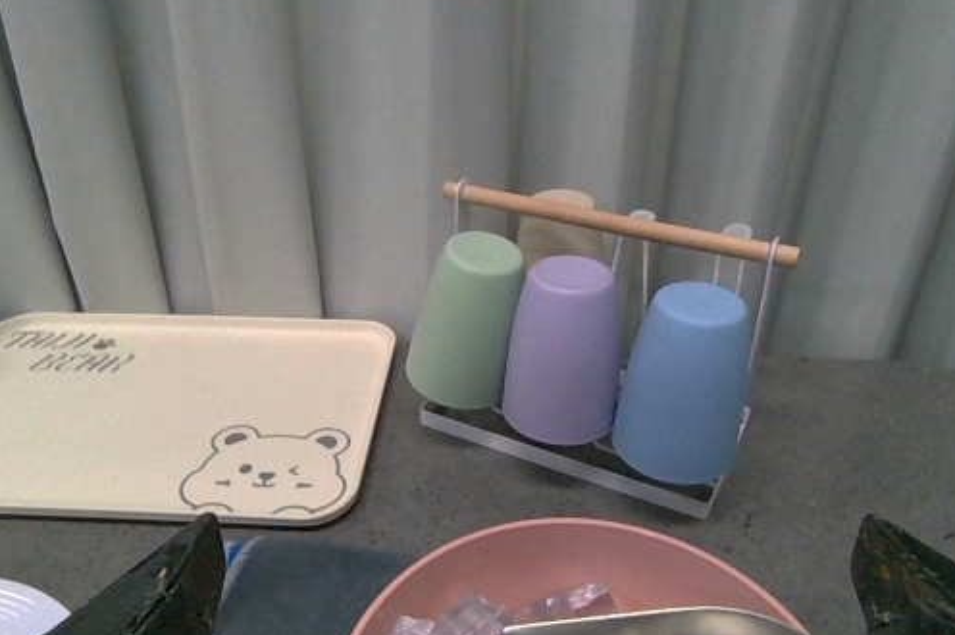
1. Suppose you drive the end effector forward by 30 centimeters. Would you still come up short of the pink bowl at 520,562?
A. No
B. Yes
A
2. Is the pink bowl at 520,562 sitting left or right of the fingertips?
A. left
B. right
B
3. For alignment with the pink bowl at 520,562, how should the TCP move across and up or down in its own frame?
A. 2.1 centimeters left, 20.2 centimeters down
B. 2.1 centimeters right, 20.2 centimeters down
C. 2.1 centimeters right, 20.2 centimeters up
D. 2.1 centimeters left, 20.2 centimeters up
B
